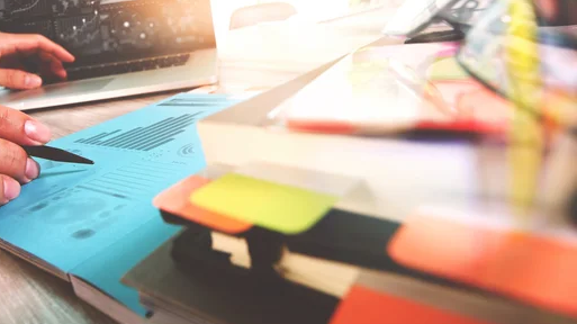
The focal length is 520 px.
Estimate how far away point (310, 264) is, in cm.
15.5
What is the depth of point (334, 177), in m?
0.151
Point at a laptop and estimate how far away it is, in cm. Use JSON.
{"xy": [105, 7], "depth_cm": 62.9}
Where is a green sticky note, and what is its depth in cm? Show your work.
Location: (264, 203)
Endpoints: (194, 192), (326, 212)
Apparent span = √((326 - 194)² + (212 - 192)²) = 134 px
Actual span ≈ 3.9 cm
Distance from the camera = focal length · actual span / apparent span = 520 · 3.9 / 134 = 15.1 cm
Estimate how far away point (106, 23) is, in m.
0.633
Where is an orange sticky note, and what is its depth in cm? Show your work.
Location: (194, 212)
Endpoints: (164, 190), (244, 231)
Apparent span = √((244 - 164)² + (231 - 190)²) = 90 px
Actual span ≈ 2.9 cm
Distance from the camera = focal length · actual span / apparent span = 520 · 2.9 / 90 = 16.8 cm
